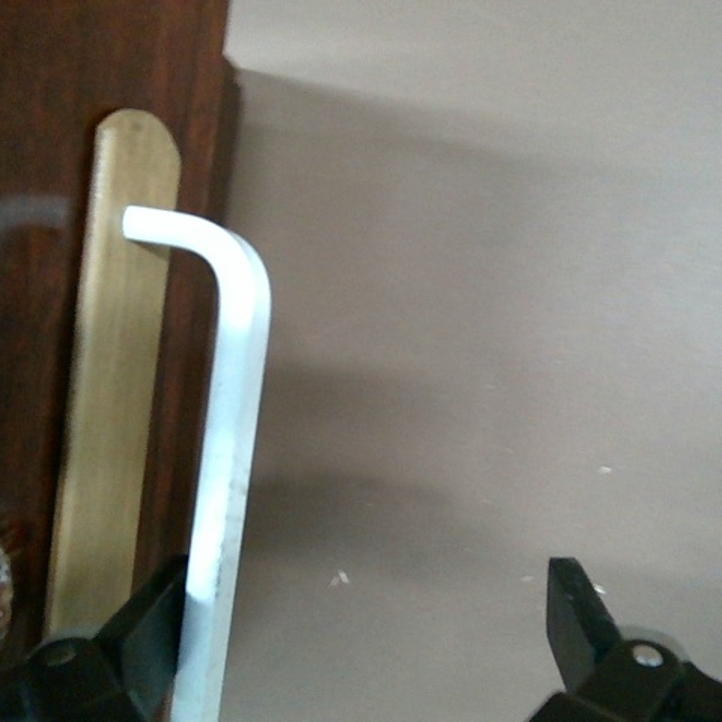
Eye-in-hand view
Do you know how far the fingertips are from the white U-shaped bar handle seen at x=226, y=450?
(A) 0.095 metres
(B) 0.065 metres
(B)
